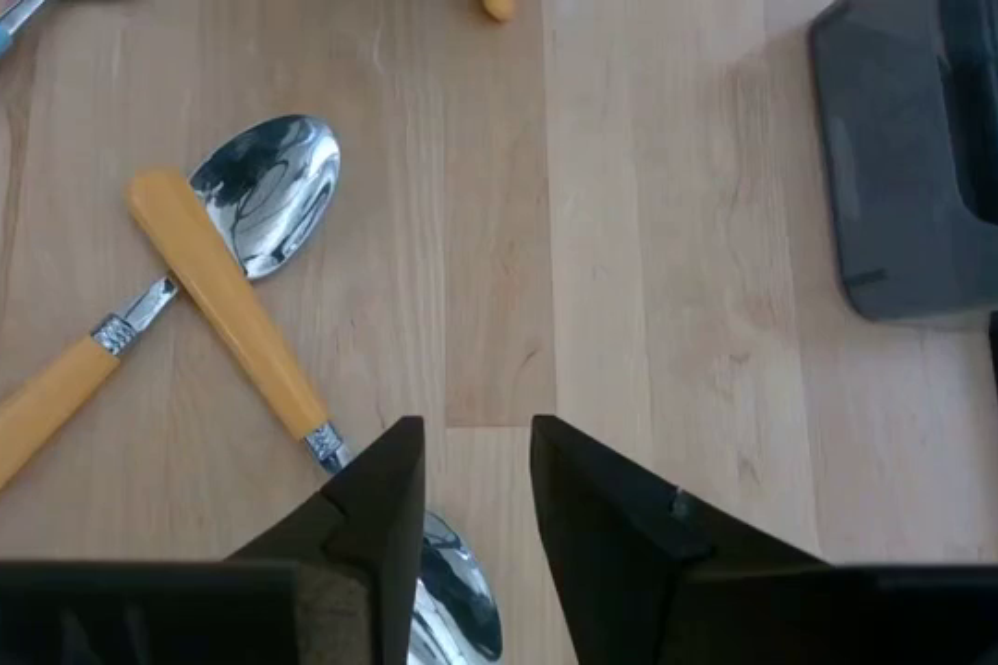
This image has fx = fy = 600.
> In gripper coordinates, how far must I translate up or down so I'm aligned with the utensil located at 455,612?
Move 3.5in down.
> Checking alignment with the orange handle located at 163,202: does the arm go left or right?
For the orange handle located at 163,202, it's left.
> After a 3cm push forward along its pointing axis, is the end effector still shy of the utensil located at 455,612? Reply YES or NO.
YES
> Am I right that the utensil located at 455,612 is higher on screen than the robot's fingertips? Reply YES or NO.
NO.
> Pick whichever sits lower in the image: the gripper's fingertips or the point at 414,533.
The point at 414,533 is lower in the image.
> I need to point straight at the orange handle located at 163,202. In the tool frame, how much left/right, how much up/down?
The gripper should go 3.5in left and 1.2in up.
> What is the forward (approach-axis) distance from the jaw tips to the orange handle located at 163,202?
Estimated 3.5in.
